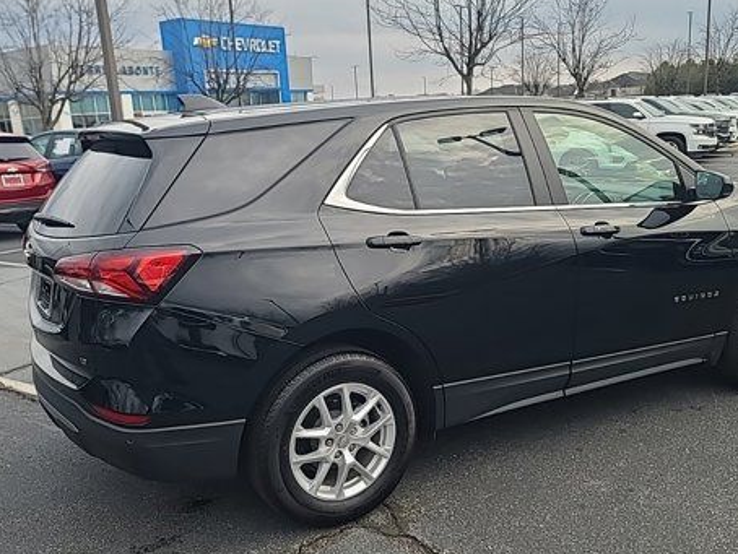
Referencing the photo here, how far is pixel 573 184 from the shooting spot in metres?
3.79

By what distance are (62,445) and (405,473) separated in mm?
1844

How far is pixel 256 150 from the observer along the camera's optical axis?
3079 mm

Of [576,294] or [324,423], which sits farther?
[576,294]

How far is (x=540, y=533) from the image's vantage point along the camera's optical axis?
9.99 feet

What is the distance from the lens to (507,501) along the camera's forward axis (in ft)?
10.9

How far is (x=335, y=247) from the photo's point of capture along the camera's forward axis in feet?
9.93

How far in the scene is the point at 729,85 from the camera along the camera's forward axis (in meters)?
68.1

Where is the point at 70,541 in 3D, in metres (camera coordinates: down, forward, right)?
(1.09, 3.08, -1.22)

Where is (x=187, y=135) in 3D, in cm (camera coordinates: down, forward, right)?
(-56, 304, -72)

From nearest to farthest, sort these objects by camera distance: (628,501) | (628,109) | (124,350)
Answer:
1. (124,350)
2. (628,501)
3. (628,109)

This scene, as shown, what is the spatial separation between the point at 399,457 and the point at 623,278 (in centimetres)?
144

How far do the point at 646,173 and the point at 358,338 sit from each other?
6.38 ft

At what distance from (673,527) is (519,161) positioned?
1704 millimetres

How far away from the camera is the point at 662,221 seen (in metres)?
3.95

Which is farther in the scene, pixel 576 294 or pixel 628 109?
pixel 628 109

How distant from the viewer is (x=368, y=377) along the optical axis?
10.2 feet

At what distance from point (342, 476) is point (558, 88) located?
103 ft

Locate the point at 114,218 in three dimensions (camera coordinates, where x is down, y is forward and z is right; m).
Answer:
(-0.22, 2.91, -0.97)

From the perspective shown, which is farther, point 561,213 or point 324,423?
point 561,213

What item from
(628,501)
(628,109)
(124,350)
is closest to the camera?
(124,350)

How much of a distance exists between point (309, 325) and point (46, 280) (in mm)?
1139

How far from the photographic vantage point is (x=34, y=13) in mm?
27201
